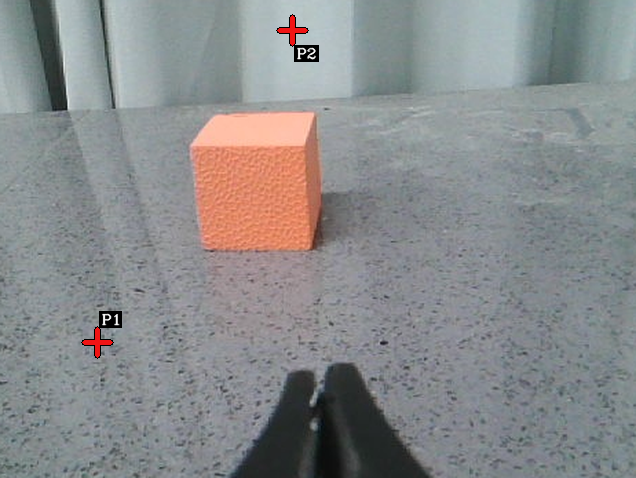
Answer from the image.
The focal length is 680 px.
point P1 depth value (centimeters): 29
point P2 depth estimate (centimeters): 65
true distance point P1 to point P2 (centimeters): 43
